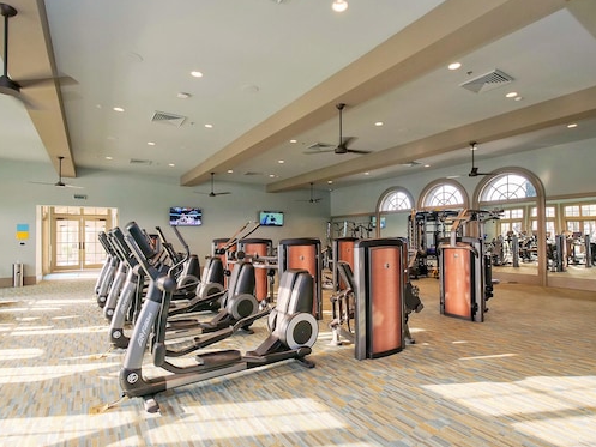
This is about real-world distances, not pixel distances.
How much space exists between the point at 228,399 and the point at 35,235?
10635mm

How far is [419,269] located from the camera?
11.0 metres

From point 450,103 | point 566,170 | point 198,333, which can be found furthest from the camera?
point 566,170

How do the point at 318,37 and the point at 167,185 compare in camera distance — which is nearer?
the point at 318,37

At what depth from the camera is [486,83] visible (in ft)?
16.8

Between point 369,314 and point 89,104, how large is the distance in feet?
18.8

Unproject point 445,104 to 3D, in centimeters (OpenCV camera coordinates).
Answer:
(259, -207, 605)

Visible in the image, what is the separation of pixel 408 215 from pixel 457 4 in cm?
952

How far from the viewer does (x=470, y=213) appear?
8786mm

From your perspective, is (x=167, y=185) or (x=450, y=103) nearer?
(x=450, y=103)

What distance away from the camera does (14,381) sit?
3206mm

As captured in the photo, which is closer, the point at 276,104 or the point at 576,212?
the point at 276,104

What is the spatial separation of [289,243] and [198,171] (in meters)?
6.44

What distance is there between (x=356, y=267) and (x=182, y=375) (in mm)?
1921

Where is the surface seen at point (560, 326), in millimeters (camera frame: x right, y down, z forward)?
(3794, 1491, 4810)

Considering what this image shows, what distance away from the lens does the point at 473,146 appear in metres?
7.90

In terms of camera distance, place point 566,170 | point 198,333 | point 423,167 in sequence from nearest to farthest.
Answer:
1. point 198,333
2. point 566,170
3. point 423,167

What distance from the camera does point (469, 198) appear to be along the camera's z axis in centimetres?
1055

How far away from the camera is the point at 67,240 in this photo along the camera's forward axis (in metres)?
14.9

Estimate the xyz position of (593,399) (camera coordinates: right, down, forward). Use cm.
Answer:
(232, 138, 259)

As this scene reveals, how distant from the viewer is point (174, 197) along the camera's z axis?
1284 cm

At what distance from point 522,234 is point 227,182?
404 inches

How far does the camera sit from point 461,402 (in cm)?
262
